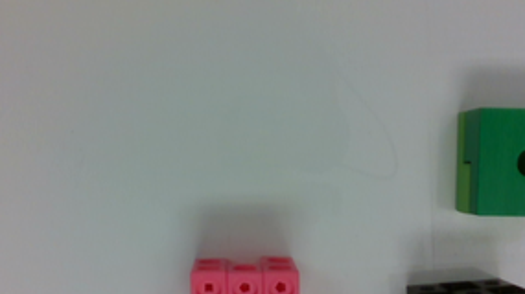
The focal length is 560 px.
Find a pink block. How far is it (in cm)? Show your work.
Pixel: (209, 272)
Edges: (192, 282), (225, 282)
Apparent size = 225 - 192 = 33 px
Physical size ≈ 1.8 cm
Depth = focal length · physical size / apparent size = 560 · 1.8 / 33 = 30.5 cm
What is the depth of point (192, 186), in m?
0.338
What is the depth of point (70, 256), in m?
0.340
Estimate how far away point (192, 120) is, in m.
0.336
